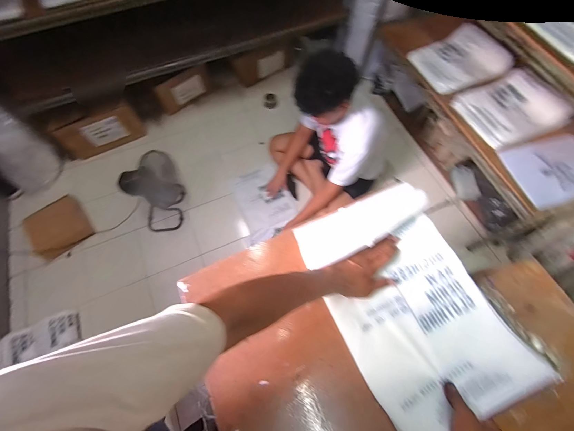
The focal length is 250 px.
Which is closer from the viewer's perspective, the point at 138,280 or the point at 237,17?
the point at 138,280

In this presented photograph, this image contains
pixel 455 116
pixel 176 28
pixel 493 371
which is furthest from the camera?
pixel 176 28

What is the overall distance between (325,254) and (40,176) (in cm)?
171.0

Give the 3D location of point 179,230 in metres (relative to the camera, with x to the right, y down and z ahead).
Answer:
(-0.590, 0.081, 1.373)

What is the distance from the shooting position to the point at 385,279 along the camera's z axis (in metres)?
0.516

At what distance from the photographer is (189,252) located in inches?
53.17

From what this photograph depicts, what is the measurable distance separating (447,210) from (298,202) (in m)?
0.877

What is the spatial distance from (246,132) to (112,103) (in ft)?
2.551

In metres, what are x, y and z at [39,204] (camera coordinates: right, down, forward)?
(-1.420, -0.064, 1.429)

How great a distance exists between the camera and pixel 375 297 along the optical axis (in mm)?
508

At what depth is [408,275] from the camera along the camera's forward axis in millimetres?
526

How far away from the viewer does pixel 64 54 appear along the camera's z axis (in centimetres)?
114.2

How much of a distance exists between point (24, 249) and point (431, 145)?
2.257 metres

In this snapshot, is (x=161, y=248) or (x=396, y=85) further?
(x=396, y=85)

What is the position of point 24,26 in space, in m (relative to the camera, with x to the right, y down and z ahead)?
(-1.045, -0.750, 0.991)

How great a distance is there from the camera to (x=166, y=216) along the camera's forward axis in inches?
54.77

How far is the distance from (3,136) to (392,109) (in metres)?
2.098

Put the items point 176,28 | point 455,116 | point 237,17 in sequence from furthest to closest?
point 237,17 > point 176,28 > point 455,116

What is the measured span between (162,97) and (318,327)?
1609 millimetres

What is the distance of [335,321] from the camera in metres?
0.485

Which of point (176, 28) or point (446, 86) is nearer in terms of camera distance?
point (446, 86)

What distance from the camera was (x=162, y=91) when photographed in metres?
1.497

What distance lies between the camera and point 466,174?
4.584 ft
